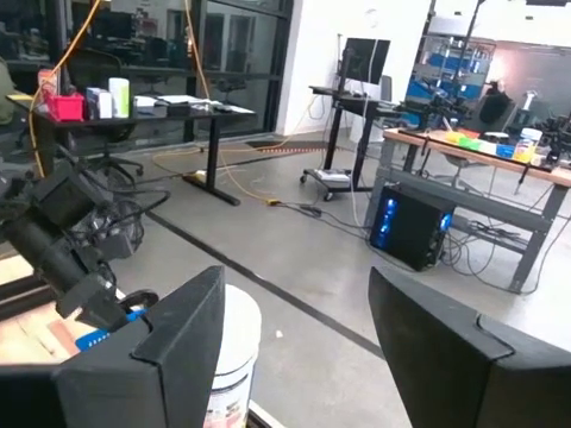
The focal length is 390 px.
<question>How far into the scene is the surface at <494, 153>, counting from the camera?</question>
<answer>Approximately 2.62 meters</answer>
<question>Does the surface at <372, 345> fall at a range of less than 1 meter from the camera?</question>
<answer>No</answer>
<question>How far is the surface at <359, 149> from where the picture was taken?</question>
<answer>Approximately 3.70 meters</answer>
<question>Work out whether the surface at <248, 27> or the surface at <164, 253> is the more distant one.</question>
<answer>The surface at <248, 27></answer>
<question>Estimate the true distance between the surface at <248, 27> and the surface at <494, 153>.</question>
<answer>Approximately 3.56 meters</answer>
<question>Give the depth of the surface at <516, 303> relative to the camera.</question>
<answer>Approximately 2.53 meters</answer>
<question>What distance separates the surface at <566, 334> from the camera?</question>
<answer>Approximately 2.31 meters</answer>
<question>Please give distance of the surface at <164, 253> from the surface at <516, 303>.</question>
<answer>Approximately 2.28 meters</answer>
